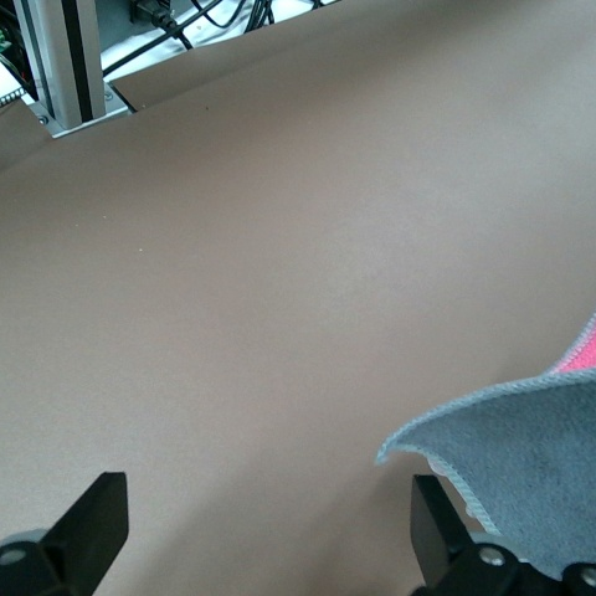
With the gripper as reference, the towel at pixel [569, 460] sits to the right.
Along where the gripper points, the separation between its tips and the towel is one centimetre.
